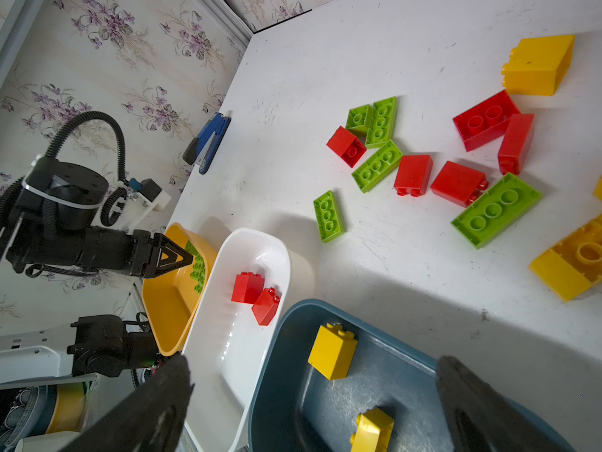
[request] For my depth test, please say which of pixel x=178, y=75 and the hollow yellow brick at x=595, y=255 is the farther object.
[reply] pixel x=178, y=75
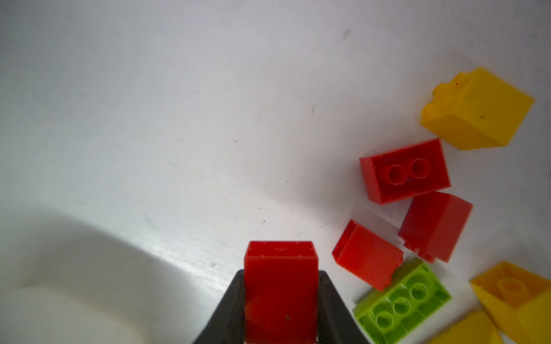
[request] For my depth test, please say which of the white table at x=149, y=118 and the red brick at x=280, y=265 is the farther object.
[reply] white table
